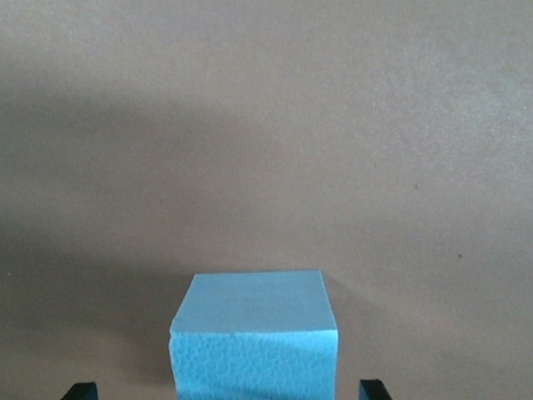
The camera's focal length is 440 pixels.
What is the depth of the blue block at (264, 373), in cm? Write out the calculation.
Real size ≈ 5.1 cm
Opposite edges: (174, 375), (334, 372)
Size in pixels = √((334 - 174)² + (375 - 372)²) = 160 px
Distance = focal length · real size / size in pixels = 440 · 5.1 / 160 = 14.0 cm
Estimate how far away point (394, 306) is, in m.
0.208
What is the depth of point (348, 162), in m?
0.193
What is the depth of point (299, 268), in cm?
20.5
